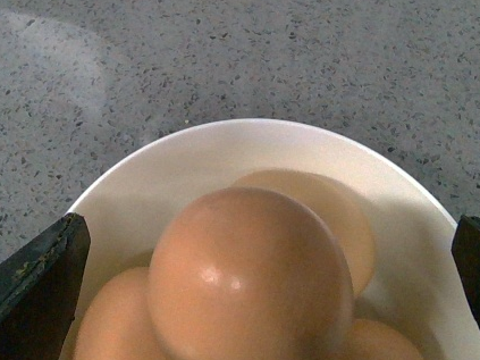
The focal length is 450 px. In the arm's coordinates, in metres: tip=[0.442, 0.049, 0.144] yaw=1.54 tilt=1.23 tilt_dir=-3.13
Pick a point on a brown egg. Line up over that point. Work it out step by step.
Brown egg: at (251, 292)
Spot straight below the gripper: (260, 228)
Offset right in the image ≈ -0.002 m
Offset up in the image ≈ -0.019 m
Image right, in the arm's axes = (cos(yaw), sin(yaw)) = (cos(1.54), sin(1.54)) = (0.031, 1.000)
Image up, in the arm's axes = (-sin(yaw), cos(yaw)) = (-1.000, 0.031)
Move = offset right × image right + offset up × image up = -0.002 × (0.031, 1.000) + (-0.019) × (-1.000, 0.031) = (0.019, -0.003) m
Target = tip + move = (0.442, 0.049) + (0.019, -0.003) = (0.461, 0.046) m
Length of the move = √(0.019² + (-0.003)²) = 0.019 m
Already lined up (within 0.02 m)? 0.019 < 0.02, so yes
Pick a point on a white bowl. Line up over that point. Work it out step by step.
White bowl: at (195, 161)
Spot straight below the gripper: (260, 228)
Offset right in the image ≈ -0.020 m
Offset up in the image ≈ 0.035 m
Image right, in the arm's axes = (cos(yaw), sin(yaw)) = (cos(1.54), sin(1.54)) = (0.031, 1.000)
Image up, in the arm's axes = (-sin(yaw), cos(yaw)) = (-1.000, 0.031)
Move = offset right × image right + offset up × image up = -0.020 × (0.031, 1.000) + 0.035 × (-1.000, 0.031) = (-0.036, -0.019) m
Target = tip + move = (0.442, 0.049) + (-0.036, -0.019) = (0.406, 0.030) m
Length of the move = √((-0.036)² + (-0.019)²) = 0.041 m
Already lined up (within 0.02 m)? 0.041 ≥ 0.02, so no
